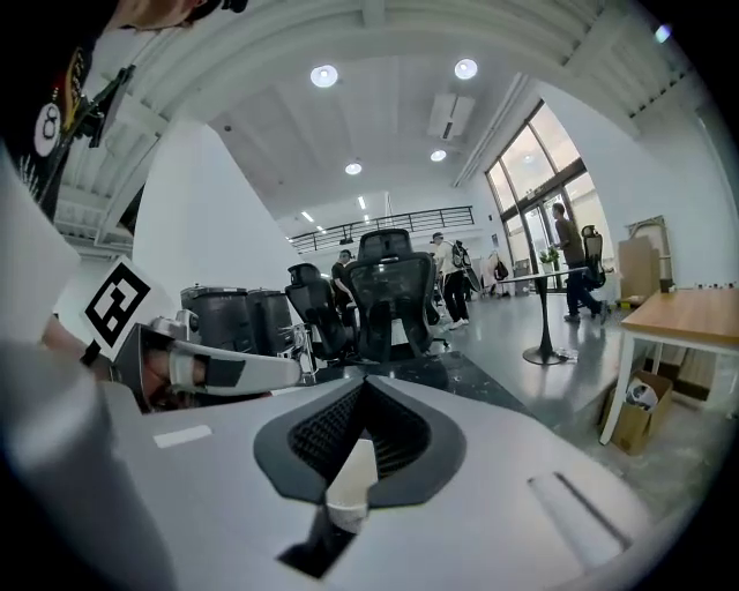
Prompt: Depth of pixel (389, 299) from the viewer?
Response: 1.03 m

Prompt: What's the camera depth reading for pixel (303, 140)?
Response: 3.46 m

Prompt: How far from the camera would you say pixel (337, 315) is?
Response: 1.38 m

Prompt: Guess how far pixel (300, 136) is from the lens.
Response: 3.34 m

